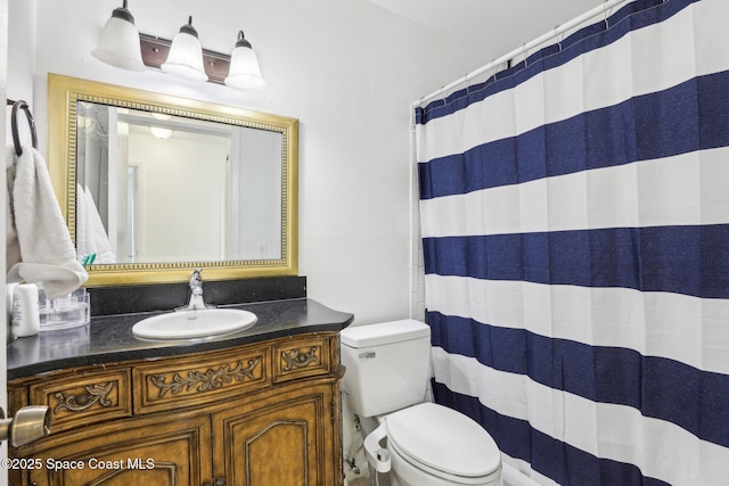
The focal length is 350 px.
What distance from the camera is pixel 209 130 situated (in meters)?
1.48

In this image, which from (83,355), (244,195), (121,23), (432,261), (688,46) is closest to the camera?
(83,355)

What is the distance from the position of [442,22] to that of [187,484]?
2426 millimetres

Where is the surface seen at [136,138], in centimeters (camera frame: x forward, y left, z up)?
(135, 88, 40)

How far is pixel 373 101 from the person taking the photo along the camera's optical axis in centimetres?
188

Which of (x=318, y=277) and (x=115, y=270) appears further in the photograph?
(x=318, y=277)

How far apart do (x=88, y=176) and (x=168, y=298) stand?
52 cm

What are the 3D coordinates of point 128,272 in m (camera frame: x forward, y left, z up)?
(1.31, 0.89, -0.11)

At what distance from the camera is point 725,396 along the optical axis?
37.4 inches

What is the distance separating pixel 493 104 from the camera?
158cm

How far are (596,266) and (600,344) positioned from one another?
271 millimetres

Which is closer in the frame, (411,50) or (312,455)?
(312,455)

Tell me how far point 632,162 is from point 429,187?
96 cm

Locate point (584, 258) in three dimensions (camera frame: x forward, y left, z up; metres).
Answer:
(1.26, -0.79, -0.06)

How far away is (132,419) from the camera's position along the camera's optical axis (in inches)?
35.5

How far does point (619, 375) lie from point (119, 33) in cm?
206

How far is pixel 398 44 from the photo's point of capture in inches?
77.7

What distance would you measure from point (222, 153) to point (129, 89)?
384 millimetres

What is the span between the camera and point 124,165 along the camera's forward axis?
1.33 metres

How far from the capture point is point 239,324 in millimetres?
1105

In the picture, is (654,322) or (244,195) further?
(244,195)

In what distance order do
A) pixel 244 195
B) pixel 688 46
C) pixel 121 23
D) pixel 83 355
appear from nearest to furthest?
1. pixel 83 355
2. pixel 688 46
3. pixel 121 23
4. pixel 244 195

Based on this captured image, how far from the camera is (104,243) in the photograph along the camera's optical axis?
129 cm
